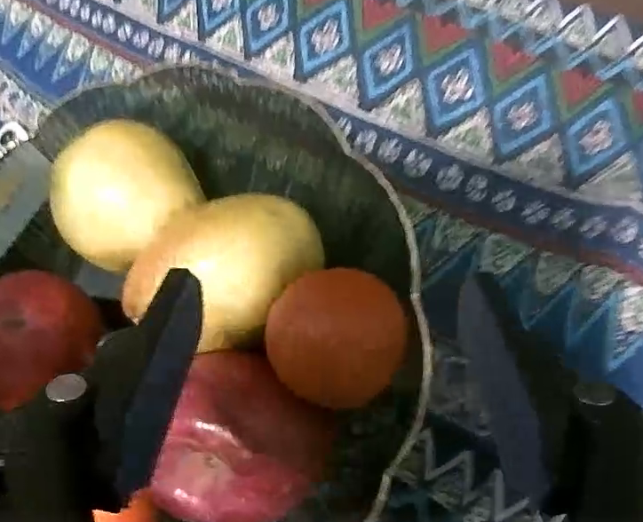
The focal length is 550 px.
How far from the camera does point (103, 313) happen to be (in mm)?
258

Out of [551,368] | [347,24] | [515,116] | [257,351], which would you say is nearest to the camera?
[551,368]

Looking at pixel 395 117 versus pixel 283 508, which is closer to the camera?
pixel 283 508

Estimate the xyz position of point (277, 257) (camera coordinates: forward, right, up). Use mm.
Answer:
(199, -16, 1)

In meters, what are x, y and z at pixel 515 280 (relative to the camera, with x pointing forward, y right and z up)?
(0.213, 0.078, -0.010)

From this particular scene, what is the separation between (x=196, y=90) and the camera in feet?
0.82

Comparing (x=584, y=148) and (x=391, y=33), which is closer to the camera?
(x=584, y=148)

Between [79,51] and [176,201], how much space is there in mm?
170

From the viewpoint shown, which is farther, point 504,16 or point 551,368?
point 504,16

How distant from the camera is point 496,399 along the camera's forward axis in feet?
0.31

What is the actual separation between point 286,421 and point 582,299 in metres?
0.12

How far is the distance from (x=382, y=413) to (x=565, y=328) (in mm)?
74

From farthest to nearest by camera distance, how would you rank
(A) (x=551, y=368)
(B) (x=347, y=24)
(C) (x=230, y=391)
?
(B) (x=347, y=24)
(C) (x=230, y=391)
(A) (x=551, y=368)

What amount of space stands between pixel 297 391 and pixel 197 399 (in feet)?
0.11

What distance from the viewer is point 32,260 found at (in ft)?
0.92

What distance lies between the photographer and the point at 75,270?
276 millimetres

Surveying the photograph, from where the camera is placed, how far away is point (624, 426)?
0.07 metres

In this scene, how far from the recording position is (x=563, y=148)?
22.0 cm

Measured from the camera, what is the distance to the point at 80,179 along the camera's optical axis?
221 millimetres

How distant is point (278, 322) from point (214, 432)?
1.70 inches

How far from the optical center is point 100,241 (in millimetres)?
224

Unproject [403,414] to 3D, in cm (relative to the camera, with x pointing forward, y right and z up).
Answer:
(17.6, 2.6, -5.1)

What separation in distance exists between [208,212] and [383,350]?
3.32 inches
